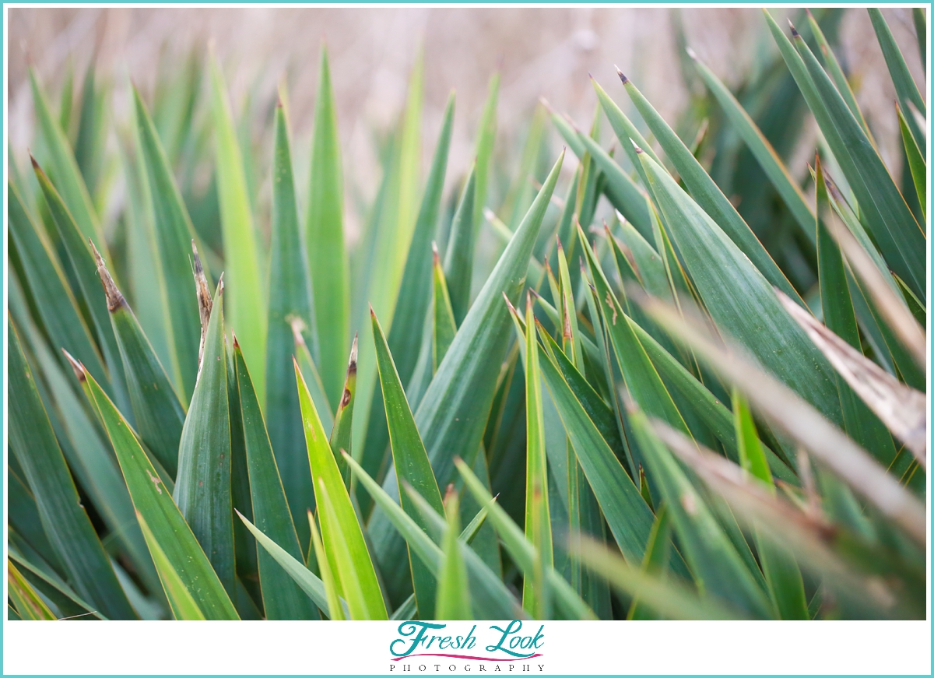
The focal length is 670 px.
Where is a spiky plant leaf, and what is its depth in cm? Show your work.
Location: (327, 237)
Edges: (323, 46), (335, 405)
Size in pixels = √((335 − 323)² + (405 − 46)²) = 359 px
True size ≈ 37.0 cm
Depth = focal length × true size / size in pixels = 670 × 37.0 / 359 = 69.1 cm
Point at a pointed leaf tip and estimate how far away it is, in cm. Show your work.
Location: (107, 281)
Edges: (89, 238), (117, 308)
Size in pixels = √((117 − 89)² + (308 − 238)²) = 75 px
True size ≈ 5.4 cm
Depth = focal length × true size / size in pixels = 670 × 5.4 / 75 = 48.2 cm
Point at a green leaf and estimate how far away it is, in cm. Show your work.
Location: (288, 331)
Edges: (280, 103), (303, 541)
Size in pixels = √((303 − 280)² + (541 − 103)²) = 439 px
True size ≈ 39.9 cm
Depth = focal length × true size / size in pixels = 670 × 39.9 / 439 = 60.9 cm
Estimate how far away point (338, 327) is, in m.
0.688
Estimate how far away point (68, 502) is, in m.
0.530
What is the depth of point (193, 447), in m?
0.460
